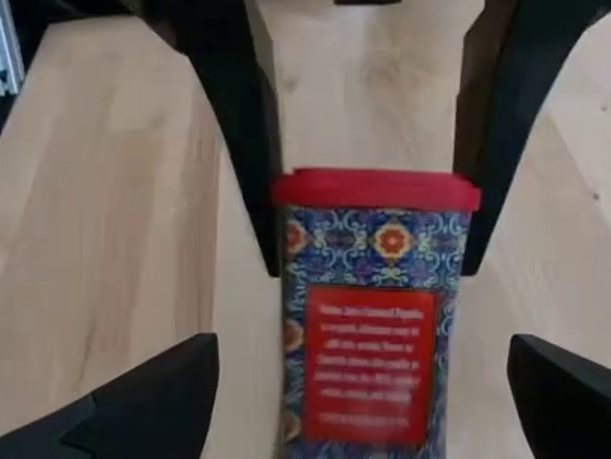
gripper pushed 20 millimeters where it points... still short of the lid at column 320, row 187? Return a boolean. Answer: False
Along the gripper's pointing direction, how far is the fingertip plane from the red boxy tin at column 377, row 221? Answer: 0.6 centimeters.
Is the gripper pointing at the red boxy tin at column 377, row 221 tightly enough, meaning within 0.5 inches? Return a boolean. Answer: False
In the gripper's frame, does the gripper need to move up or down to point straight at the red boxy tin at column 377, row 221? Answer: Up.
